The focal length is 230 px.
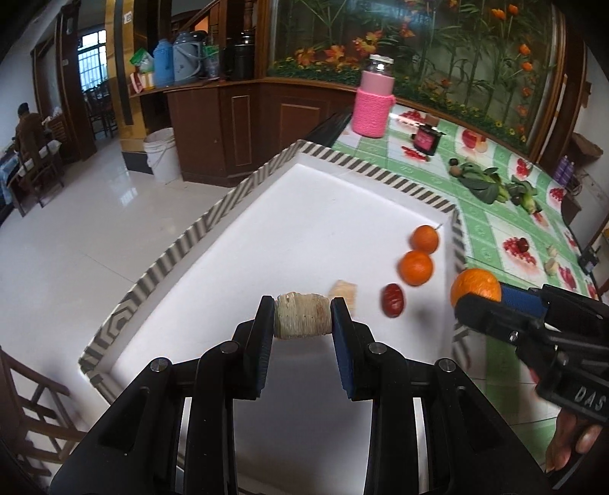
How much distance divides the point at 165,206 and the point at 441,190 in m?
1.572

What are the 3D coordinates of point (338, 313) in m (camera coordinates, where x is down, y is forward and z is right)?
(0.029, 0.101, 0.017)

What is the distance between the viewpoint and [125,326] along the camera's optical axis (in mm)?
120

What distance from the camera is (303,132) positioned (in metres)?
1.294

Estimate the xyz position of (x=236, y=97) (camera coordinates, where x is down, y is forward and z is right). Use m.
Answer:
(-0.878, 1.121, -0.380)

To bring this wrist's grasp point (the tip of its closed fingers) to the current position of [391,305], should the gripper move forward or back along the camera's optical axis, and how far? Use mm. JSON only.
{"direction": "forward", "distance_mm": 41}

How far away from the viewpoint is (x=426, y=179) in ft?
1.163

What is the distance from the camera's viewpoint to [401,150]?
432 mm

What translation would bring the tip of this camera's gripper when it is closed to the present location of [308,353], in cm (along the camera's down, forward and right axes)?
(3.8, 2.2, 0.5)

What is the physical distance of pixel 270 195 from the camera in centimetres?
25.3

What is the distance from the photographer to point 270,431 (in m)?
0.113

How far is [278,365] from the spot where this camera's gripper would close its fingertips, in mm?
49

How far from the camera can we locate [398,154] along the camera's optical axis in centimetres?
41.0

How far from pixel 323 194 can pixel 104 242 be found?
1.562 metres

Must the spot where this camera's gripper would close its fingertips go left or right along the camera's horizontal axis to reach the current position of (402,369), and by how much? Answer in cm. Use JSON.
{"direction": "right", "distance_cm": 3.3}

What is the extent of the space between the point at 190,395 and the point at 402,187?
0.953 feet

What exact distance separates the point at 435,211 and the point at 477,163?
1.362ft

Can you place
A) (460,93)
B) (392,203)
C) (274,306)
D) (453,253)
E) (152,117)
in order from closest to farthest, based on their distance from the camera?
1. (274,306)
2. (453,253)
3. (392,203)
4. (460,93)
5. (152,117)

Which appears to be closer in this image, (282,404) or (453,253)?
(282,404)

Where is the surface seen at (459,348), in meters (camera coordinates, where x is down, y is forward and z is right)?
(0.075, 0.135, 0.119)

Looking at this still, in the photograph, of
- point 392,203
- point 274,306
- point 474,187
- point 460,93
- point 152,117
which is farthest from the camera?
point 152,117

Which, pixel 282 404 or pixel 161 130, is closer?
pixel 282 404

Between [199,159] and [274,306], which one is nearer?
[274,306]

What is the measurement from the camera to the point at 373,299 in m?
0.187

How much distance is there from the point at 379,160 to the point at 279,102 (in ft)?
3.578

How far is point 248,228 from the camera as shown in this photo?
21.8 cm

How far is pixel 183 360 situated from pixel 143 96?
1969 mm
